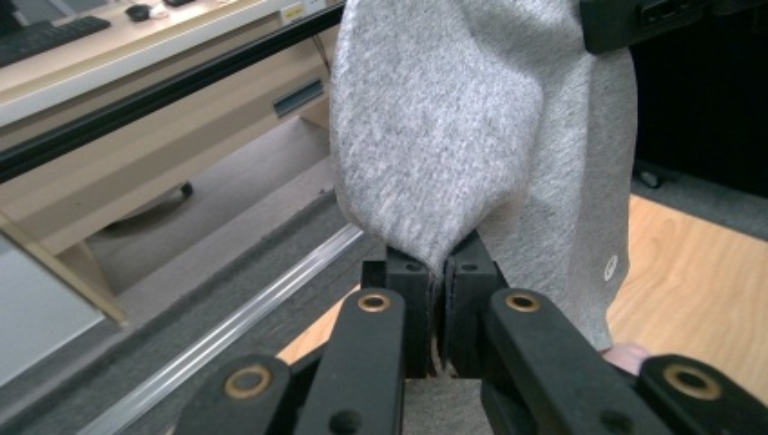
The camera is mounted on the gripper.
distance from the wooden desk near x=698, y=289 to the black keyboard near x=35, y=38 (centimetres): 155.9
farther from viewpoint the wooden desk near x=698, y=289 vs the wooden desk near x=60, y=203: wooden desk near x=60, y=203
